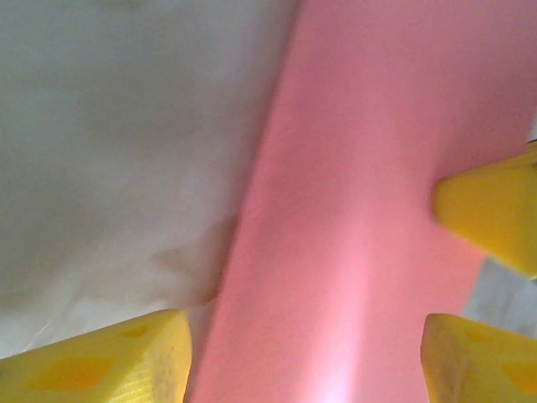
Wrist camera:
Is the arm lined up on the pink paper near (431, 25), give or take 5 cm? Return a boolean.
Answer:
False
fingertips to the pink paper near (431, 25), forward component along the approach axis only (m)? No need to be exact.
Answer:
0.09
